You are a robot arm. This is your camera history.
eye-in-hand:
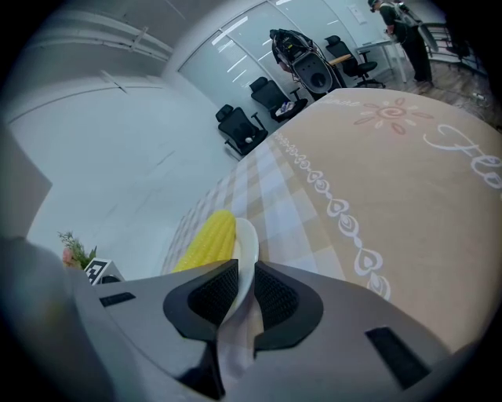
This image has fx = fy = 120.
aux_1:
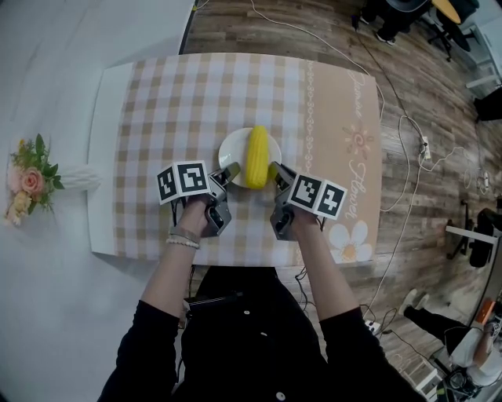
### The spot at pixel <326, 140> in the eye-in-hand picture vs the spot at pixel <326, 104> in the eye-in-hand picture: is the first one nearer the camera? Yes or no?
yes

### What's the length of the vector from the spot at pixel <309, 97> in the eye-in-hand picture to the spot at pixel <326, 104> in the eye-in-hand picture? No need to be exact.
184 cm

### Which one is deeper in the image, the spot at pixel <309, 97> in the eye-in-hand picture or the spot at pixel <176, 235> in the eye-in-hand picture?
the spot at pixel <309, 97> in the eye-in-hand picture

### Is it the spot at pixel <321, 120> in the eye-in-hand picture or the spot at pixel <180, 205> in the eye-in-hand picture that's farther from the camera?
the spot at pixel <180, 205> in the eye-in-hand picture

